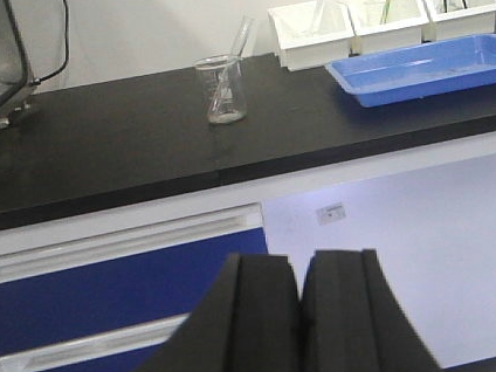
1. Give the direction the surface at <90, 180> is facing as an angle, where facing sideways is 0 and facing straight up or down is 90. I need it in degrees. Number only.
90
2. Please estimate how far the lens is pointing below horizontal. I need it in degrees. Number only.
24
